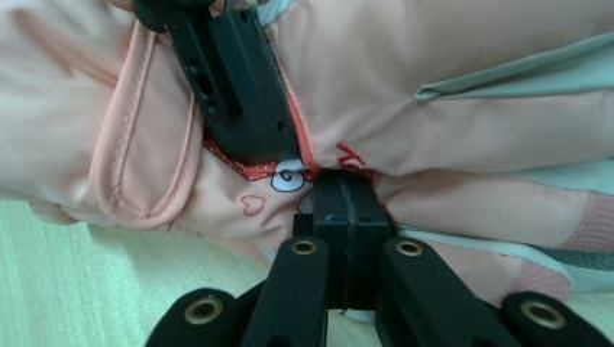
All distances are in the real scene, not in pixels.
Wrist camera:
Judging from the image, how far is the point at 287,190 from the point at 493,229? From the point at 287,190 to the point at 493,229 it is 5.5 cm.
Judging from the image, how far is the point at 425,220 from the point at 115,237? From the point at 425,220 to the point at 115,237 it is 12.1 cm.
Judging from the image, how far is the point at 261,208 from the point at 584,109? From the point at 261,208 to the point at 584,109 it is 7.7 cm.
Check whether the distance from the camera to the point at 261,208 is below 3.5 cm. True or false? False.
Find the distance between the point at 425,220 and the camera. Seen from the camera, the point at 425,220 lies at a depth of 8.6 cm.
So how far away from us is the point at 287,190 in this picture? The camera depth at the point at 287,190 is 8.7 cm.
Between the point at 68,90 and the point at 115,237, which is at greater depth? Of the point at 68,90 and the point at 115,237, the one farther from the camera is the point at 115,237.
